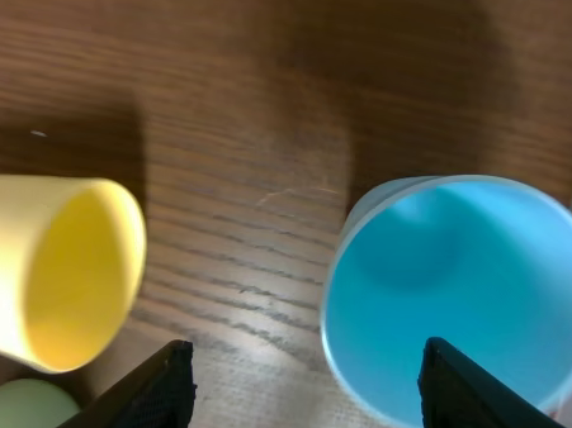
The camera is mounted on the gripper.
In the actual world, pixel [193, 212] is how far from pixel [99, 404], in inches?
About 5.3 in, straight-line.
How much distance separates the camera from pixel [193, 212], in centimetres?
Close to 20.2 cm.
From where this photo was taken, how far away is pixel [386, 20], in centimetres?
I'd say 17.8 cm.
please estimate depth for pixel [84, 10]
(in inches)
It's roughly 7.4 in from the lens.
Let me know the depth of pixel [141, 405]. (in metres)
It's about 0.077 m away.
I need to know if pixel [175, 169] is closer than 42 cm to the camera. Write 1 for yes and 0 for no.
1
